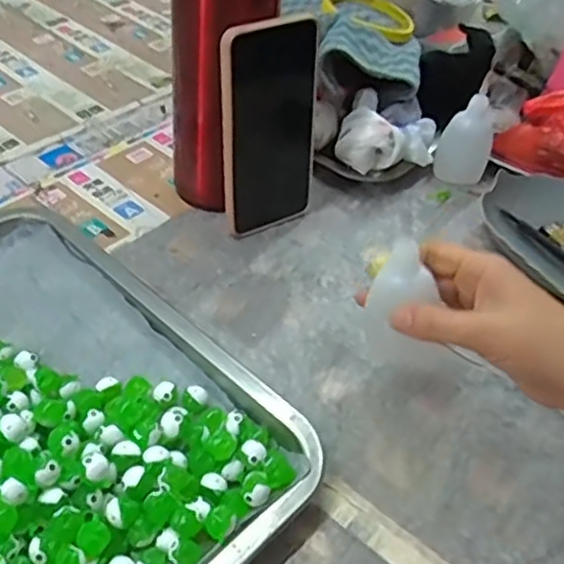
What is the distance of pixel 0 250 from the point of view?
18.73 inches

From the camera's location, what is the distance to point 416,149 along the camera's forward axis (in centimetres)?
56.5

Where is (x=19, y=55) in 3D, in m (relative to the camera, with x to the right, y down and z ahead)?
(-0.286, -0.248, 0.696)

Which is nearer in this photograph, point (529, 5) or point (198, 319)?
point (198, 319)

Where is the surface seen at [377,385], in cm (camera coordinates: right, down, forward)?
(6.1, 6.6, 43.0)

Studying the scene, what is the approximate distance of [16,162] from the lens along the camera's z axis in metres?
0.564

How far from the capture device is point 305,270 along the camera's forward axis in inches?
19.68

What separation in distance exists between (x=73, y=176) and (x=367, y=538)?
379mm

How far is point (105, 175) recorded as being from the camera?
0.563 m

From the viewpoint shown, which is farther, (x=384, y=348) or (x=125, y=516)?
(x=384, y=348)

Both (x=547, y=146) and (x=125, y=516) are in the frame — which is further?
(x=547, y=146)

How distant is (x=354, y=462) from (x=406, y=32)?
430mm

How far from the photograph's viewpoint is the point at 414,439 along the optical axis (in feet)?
1.317

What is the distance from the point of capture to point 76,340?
430mm

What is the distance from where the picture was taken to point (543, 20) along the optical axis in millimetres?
628

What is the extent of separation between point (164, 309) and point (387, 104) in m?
0.294

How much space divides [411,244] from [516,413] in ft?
0.442

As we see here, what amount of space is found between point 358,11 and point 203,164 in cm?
25.6

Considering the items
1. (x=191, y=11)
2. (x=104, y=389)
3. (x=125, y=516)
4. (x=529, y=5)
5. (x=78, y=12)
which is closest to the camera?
(x=125, y=516)

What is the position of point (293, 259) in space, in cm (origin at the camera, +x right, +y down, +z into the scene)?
(0.9, -1.7, 50.7)

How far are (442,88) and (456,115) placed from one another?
0.035 metres

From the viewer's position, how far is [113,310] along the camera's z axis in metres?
0.446

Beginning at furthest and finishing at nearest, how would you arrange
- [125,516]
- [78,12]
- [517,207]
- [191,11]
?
[78,12] → [517,207] → [191,11] → [125,516]
